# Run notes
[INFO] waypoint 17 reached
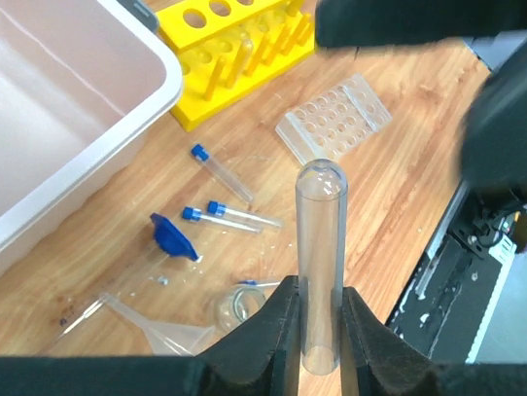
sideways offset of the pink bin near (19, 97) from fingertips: 28.6 cm left
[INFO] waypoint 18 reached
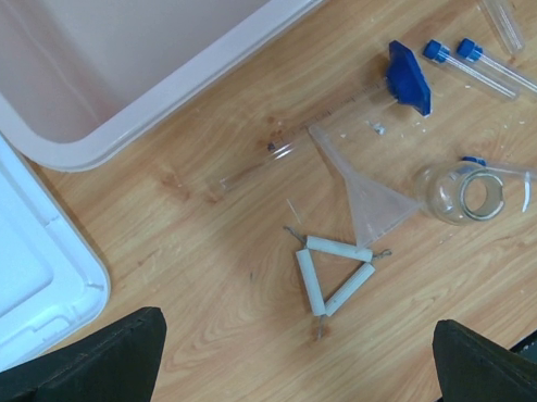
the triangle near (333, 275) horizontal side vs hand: Right
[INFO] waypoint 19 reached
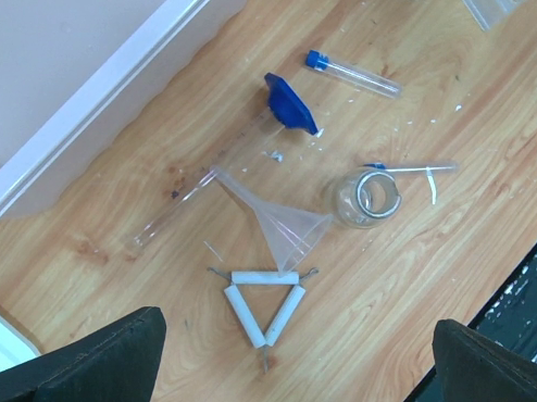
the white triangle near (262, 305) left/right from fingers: 3.2 cm left
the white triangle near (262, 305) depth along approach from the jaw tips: 14.2 cm
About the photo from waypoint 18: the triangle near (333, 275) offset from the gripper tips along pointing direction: 16.2 cm
